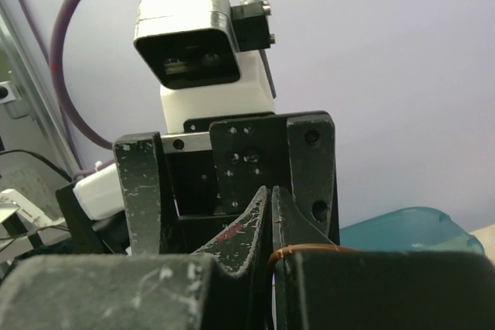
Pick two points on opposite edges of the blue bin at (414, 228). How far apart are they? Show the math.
True size ≈ 23.9 cm
Edge pixels: (346, 227), (465, 231)
Size in pixels = √((465 - 346)² + (231 - 227)²) = 119 px
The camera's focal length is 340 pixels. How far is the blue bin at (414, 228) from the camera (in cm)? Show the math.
Distance from the camera = focal length · true size / size in pixels = 340 · 23.9 / 119 = 68.3 cm
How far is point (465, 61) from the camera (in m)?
0.701
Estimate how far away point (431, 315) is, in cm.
3.0
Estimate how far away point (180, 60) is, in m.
0.159
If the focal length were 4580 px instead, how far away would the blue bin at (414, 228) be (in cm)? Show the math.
Distance from the camera = focal length · true size / size in pixels = 4580 · 23.9 / 119 = 919.8 cm
